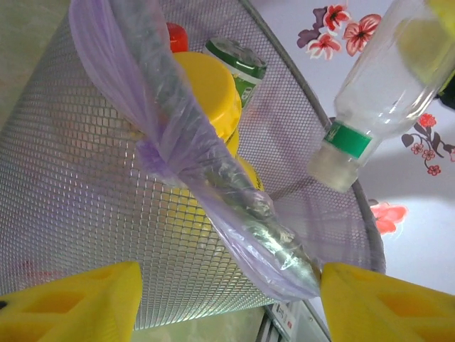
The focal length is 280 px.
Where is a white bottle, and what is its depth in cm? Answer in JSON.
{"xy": [405, 64], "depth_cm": 18.2}
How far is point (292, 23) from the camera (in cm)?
50.6
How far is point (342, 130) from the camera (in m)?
0.213
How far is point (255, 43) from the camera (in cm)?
28.2
